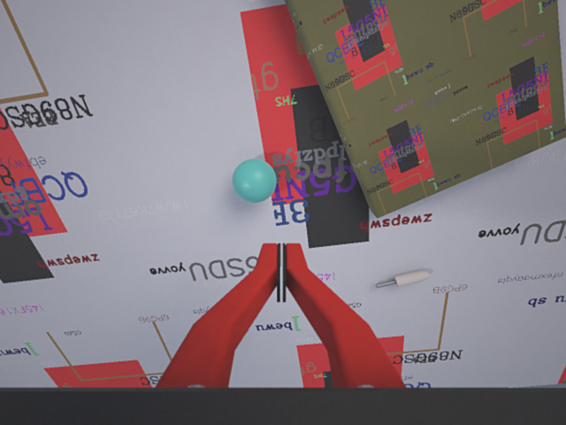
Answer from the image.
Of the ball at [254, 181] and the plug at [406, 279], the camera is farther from the plug.
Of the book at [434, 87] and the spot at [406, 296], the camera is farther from the spot at [406, 296].
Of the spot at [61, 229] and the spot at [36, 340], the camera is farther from the spot at [36, 340].
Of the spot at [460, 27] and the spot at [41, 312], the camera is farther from the spot at [41, 312].
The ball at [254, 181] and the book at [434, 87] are 5.1 inches apart.
